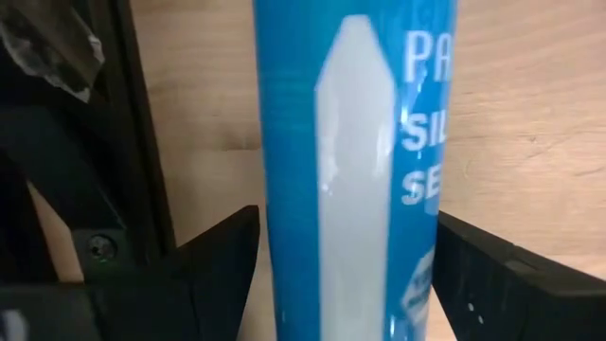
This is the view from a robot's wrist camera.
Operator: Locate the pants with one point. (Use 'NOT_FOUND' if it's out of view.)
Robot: NOT_FOUND
Operator: Could you estimate how far pixel (228, 147) is from the camera? [meters] Roughly is fine. Leave out the unit.
Robot: 0.10
Operator: Report the depth value at the blue silicone tube at (352, 114). [meters] Roughly is fine. Leave out the unit. (Use 'NOT_FOUND' if it's out of view.)
Robot: 0.06
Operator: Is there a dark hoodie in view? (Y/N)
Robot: N.
